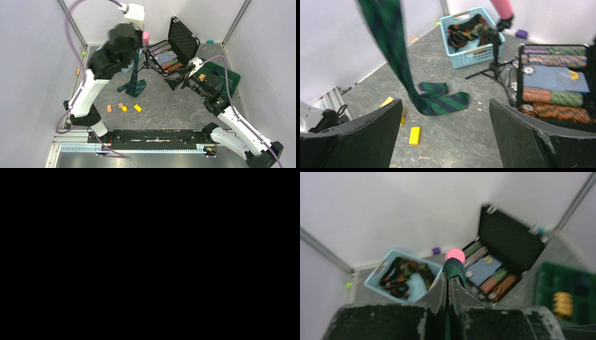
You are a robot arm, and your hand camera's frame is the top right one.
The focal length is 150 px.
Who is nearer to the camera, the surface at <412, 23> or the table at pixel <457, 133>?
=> The table at pixel <457, 133>.
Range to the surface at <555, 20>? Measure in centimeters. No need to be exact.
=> 53 cm.
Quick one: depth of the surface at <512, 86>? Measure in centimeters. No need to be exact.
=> 46 cm.
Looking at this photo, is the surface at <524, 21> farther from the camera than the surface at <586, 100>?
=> Yes.
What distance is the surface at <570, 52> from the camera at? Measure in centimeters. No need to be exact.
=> 48 cm.
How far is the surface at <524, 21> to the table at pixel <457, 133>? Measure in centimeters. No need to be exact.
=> 52 cm.
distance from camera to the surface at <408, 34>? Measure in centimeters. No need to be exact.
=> 85 cm.
